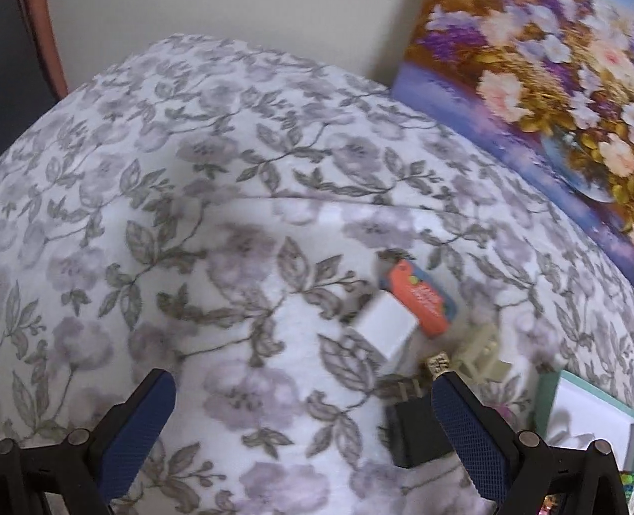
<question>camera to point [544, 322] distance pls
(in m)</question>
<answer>Approx. 0.269 metres</answer>
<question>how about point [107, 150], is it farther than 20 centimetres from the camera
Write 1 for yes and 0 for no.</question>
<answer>1</answer>
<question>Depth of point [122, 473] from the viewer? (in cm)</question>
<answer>Approx. 5.6 centimetres</answer>
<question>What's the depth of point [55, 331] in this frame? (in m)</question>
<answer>Approx. 0.197 metres</answer>
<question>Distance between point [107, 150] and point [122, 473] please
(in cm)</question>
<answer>Approx. 37.7 centimetres</answer>
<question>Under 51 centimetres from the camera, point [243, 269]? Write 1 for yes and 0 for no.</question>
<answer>1</answer>
